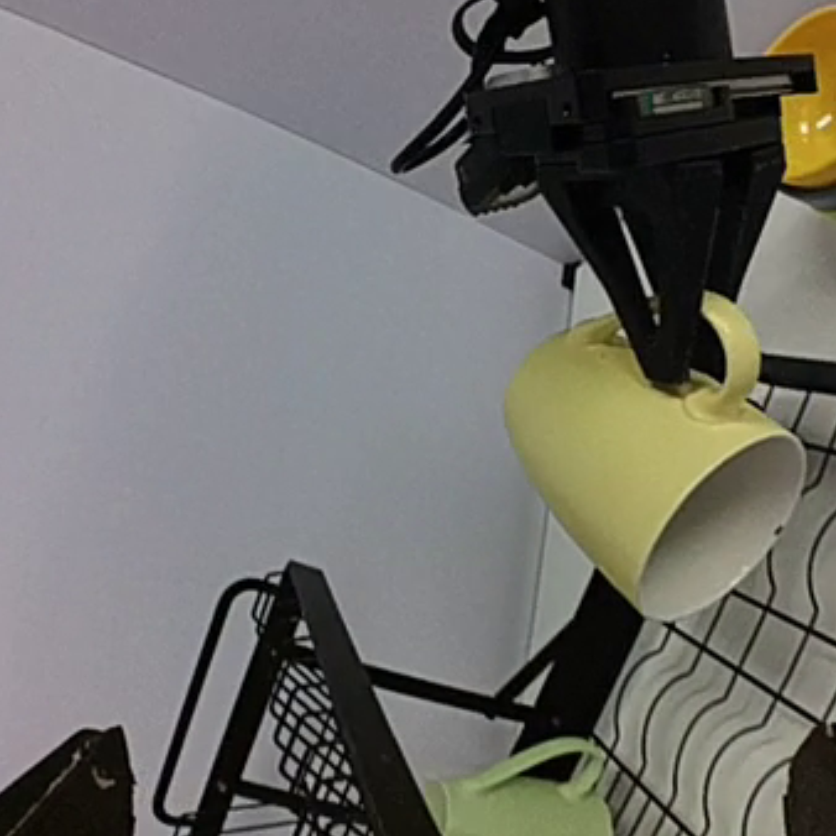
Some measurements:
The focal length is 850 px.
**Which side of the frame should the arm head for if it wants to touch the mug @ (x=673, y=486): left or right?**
right

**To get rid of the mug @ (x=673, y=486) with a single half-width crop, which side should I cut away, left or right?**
right

